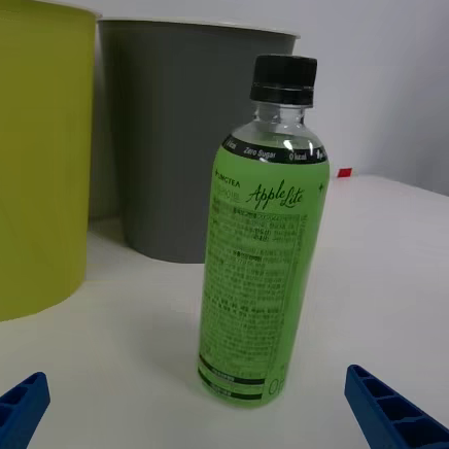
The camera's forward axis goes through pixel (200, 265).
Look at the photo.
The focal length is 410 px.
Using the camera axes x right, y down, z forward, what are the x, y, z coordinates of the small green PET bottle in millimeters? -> 32, -12, 209
